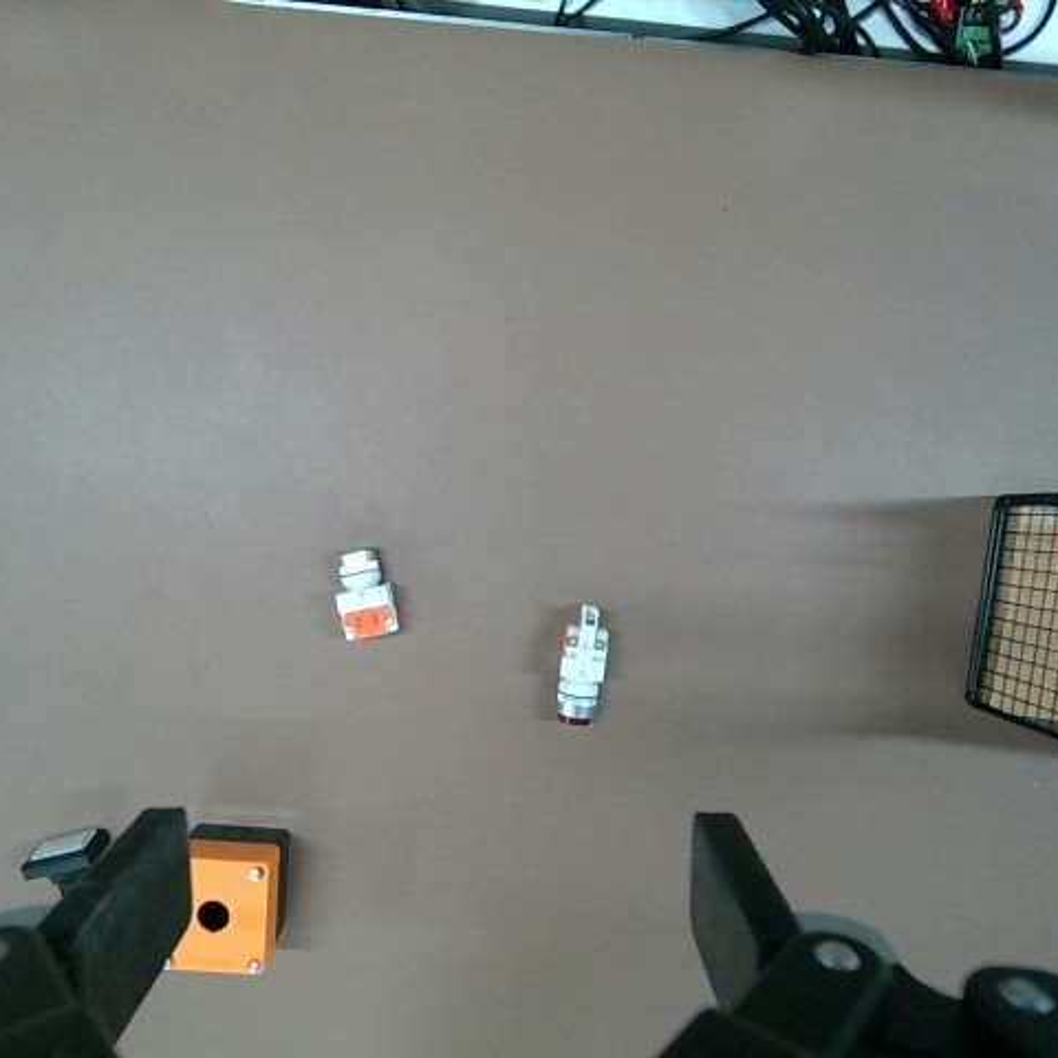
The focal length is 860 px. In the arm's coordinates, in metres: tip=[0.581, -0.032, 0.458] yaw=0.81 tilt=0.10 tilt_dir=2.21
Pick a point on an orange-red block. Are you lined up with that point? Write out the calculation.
Orange-red block: at (366, 602)
Where the gripper would land: (472, 628)
Gap right in the picture ≈ -0.073 m
Gap up in the picture ≈ 0.023 m
Picture right, in the arm's axes = (cos(yaw), sin(yaw)) = (cos(0.81), sin(0.81)) = (0.689, 0.724)
Picture up, in the arm's axes = (-sin(yaw), cos(yaw)) = (-0.724, 0.689)
Move = gap right · picture right + gap up · picture up = -0.073 · (0.689, 0.724) + 0.023 · (-0.724, 0.689) = (-0.067, -0.037) m
Target = tip + move = (0.581, -0.032) + (-0.067, -0.037) = (0.514, -0.069) m
Distance to move = √((-0.067)² + (-0.037)²) = 0.077 m
Lined up (within 0.02 m)? 0.077 ≥ 0.02, so no
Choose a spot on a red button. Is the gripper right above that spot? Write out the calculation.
Red button: at (580, 668)
Where the gripper would land: (472, 628)
Gap right in the picture ≈ 0.074 m
Gap up in the picture ≈ -0.026 m
Picture right, in the arm's axes = (cos(yaw), sin(yaw)) = (cos(0.81), sin(0.81)) = (0.689, 0.724)
Picture up, in the arm's axes = (-sin(yaw), cos(yaw)) = (-0.724, 0.689)
Move = gap right · picture right + gap up · picture up = 0.074 · (0.689, 0.724) + (-0.026) · (-0.724, 0.689) = (0.070, 0.036) m
Target = tip + move = (0.581, -0.032) + (0.070, 0.036) = (0.651, 0.004) m
Distance to move = √(0.070² + 0.036²) = 0.079 m
Lined up (within 0.02 m)? 0.079 ≥ 0.02, so no
